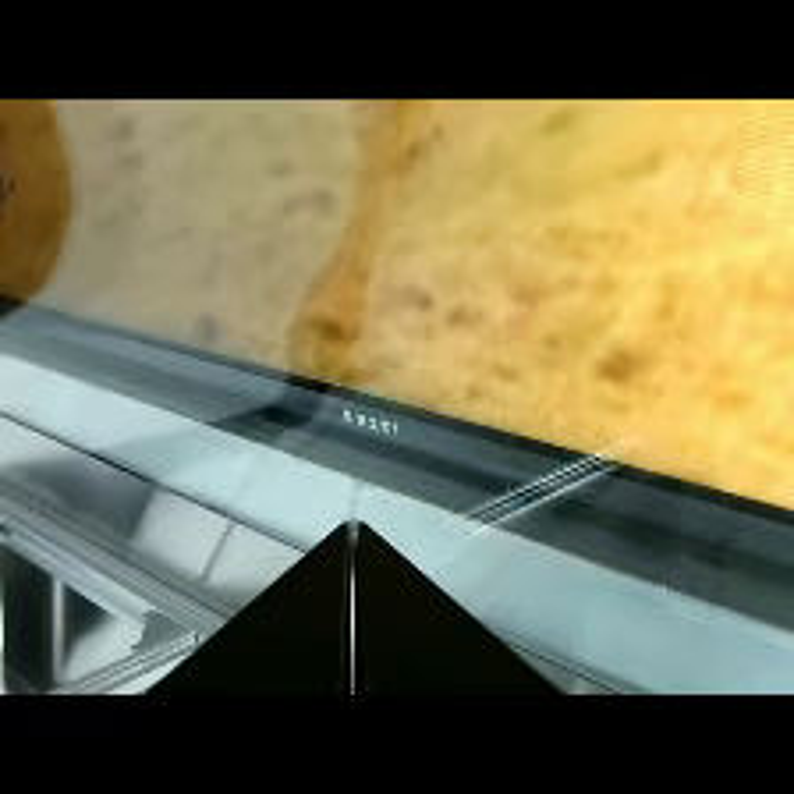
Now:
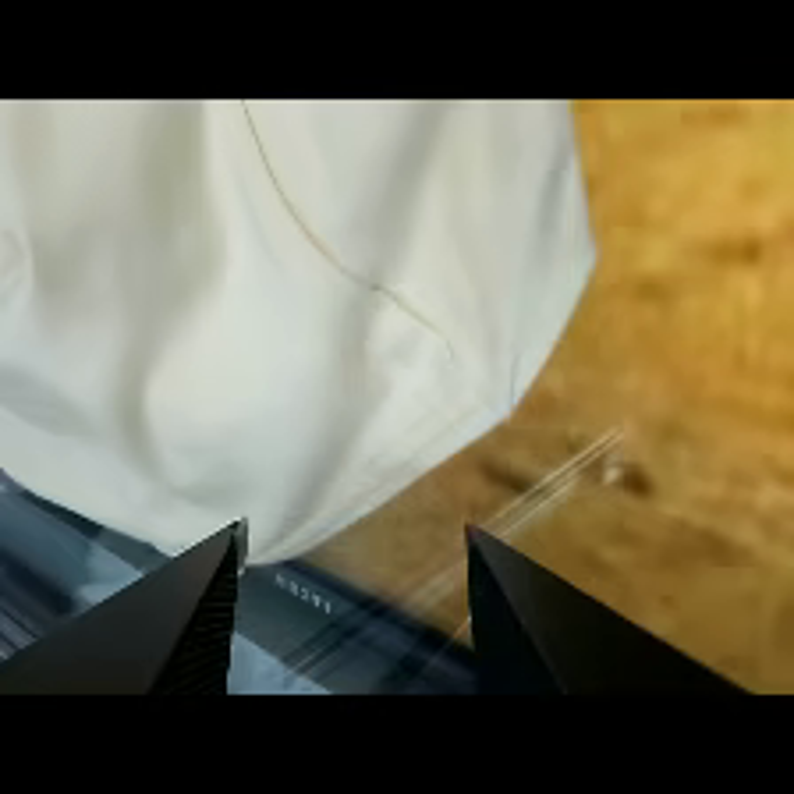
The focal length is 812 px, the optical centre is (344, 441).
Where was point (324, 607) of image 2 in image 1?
[391, 430]
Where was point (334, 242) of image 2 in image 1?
out of view
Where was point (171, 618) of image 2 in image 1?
on the gripper
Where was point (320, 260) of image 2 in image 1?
out of view
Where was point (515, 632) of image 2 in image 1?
on the gripper
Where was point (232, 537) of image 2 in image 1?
on the gripper
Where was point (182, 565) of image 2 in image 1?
on the gripper
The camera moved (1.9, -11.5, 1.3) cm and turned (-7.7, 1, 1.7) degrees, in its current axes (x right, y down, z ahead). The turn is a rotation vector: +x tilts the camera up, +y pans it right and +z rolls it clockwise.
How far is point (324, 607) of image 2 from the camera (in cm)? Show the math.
Match in image 1: (391, 430)
Lens distortion: small
Without the rotation = (391, 430) rotated by (7.7, -1, -1.7) degrees = (375, 319)
Disparity in y = 319 - 607 = -288 px
Pixels from centre = 319 - 441 = -122 px
Depth = (focal length * move down - pixels from centre * move ahead) / disparity = (812 * (-11.5) - (-122) * 1.3) / (-288) = (-9338 - (-158.6)) / (-288) = -9179.4 / (-288) = 31.9 cm
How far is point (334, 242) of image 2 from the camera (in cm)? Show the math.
Match in image 1: out of view, so can't triangulate
Depth by eye ≈ 19.7 cm
